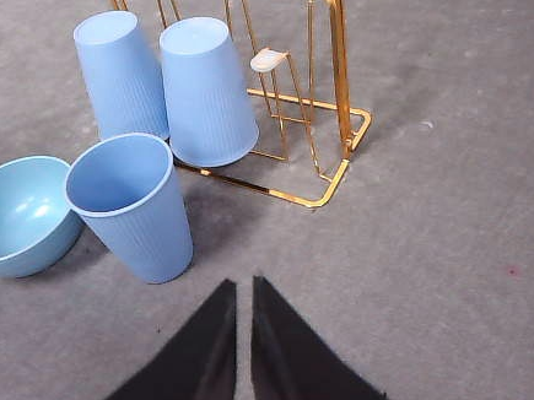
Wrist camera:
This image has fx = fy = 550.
### Compared with the cupboard seen at (336, 57), is the bowl seen at (5, 217) on the right or the left in the picture?
left

### To bring the upright cup seen at (135, 207) to the bowl seen at (5, 217), is the motion to the right or to the left in the image?
left

### Is the upright cup seen at (135, 207) wider than 5 inches in width?
no

### The upright cup seen at (135, 207) doesn't move. Which direction in the frame, up or down, does the cupboard seen at (336, 57) have to travel to reach it?
down

### Direction in the image for moving the bowl seen at (5, 217) to the cupboard seen at (336, 57)? Answer up or down.
up

